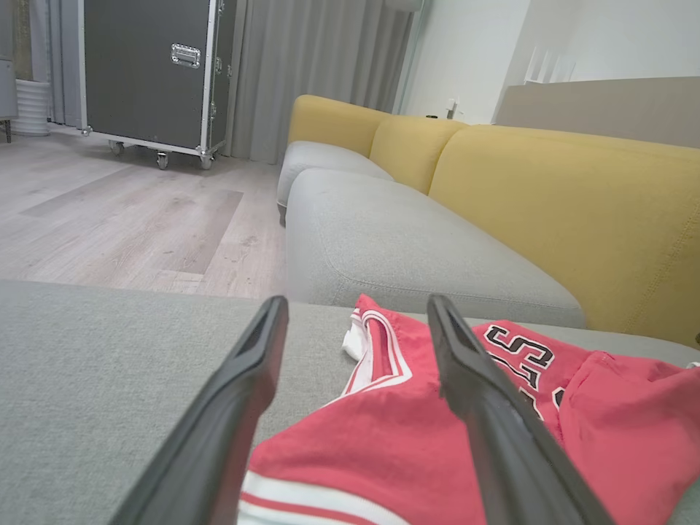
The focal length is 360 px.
For this image, determine the depth of the dark wheeled flight case near (151,72).
Answer: 2.06 meters
what depth is the pale wooden floor near (71,211) at
Answer: 1.38 meters
Work out how much farther the spot at pixel (232,134) lies from the camera than the spot at pixel (553,252) does.
Answer: 2.37 meters
Can you measure the pale wooden floor near (71,211) to the dark wheeled flight case near (151,72)?
Answer: 1.12 meters
Looking at this photo, what's the depth of the spot at pixel (375,339)?
Answer: 0.29 meters
